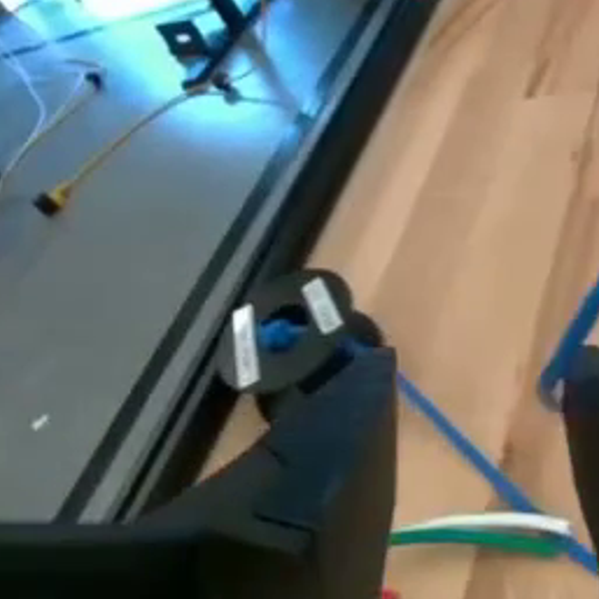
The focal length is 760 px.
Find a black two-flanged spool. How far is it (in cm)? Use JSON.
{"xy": [301, 301], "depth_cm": 34.2}
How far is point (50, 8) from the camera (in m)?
4.372
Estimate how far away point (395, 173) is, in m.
0.441
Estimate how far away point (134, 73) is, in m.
3.272
